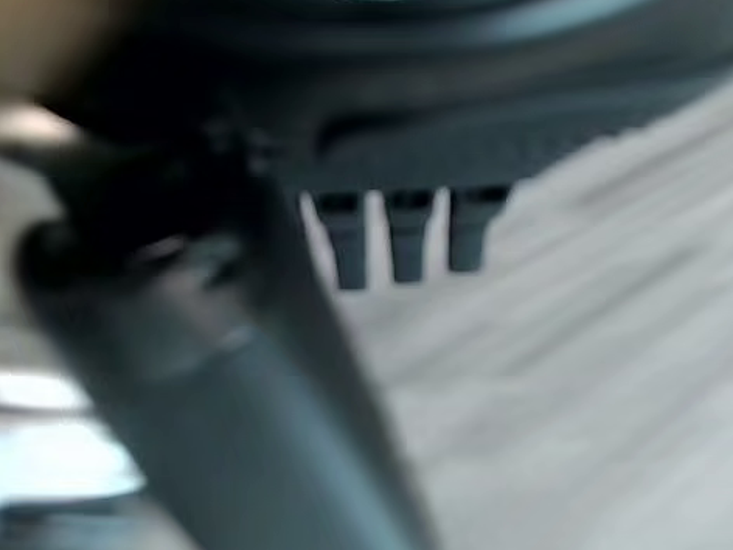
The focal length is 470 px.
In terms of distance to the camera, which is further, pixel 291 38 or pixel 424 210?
pixel 424 210

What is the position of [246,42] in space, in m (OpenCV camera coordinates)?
(-0.011, -0.022, 0.045)

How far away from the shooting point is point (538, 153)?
5.8 cm

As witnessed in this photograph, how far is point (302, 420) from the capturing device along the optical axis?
6.5 centimetres

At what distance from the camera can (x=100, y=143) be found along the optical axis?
5.5 cm

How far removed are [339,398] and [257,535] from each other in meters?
0.023

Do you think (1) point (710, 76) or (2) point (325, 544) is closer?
(1) point (710, 76)

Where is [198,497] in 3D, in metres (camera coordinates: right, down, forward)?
(-0.023, 0.031, 0.067)

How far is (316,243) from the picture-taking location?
1.313 feet

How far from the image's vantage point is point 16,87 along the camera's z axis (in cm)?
5.0

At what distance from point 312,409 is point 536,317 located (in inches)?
23.99

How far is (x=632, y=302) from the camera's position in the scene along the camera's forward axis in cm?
65.4

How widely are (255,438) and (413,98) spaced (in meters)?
0.047

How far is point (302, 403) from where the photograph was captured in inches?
2.55

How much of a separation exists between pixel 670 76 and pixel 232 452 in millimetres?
69

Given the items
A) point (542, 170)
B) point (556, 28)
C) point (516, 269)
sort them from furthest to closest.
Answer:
1. point (516, 269)
2. point (542, 170)
3. point (556, 28)

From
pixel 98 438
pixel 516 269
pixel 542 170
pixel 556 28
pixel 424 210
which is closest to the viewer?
pixel 556 28

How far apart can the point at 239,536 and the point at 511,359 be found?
1.892 ft

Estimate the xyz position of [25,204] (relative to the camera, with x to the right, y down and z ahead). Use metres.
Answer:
(-0.359, -0.075, 0.528)

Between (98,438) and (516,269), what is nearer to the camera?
(98,438)

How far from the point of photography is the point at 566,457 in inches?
23.10

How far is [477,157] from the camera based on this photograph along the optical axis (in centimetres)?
5.9
